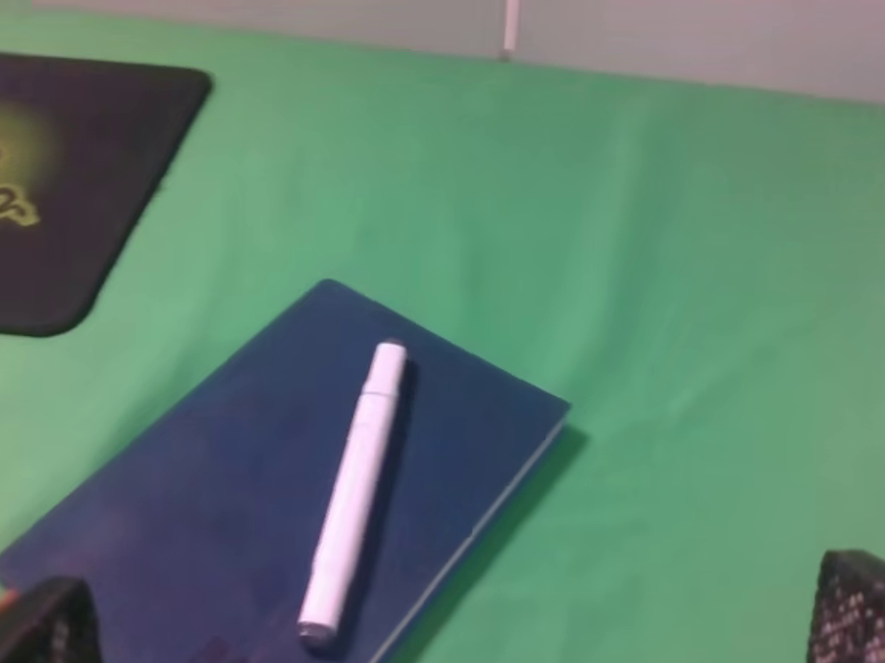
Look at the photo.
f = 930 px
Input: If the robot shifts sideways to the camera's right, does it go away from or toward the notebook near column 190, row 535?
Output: away from
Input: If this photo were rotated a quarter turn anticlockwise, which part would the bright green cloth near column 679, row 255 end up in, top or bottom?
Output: top
